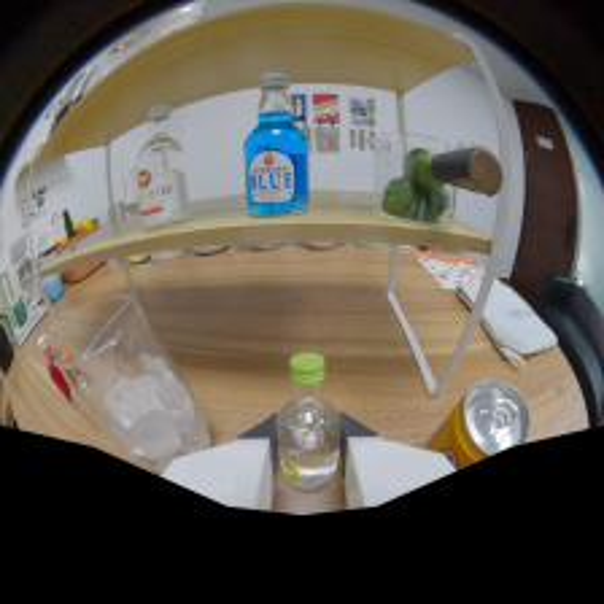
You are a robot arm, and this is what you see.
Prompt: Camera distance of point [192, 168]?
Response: 161.2 cm

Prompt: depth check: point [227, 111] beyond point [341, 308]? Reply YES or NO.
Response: YES

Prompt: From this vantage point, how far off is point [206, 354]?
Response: 25.7 cm

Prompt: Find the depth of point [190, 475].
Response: 5.7 cm

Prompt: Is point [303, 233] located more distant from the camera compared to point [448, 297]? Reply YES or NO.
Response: NO

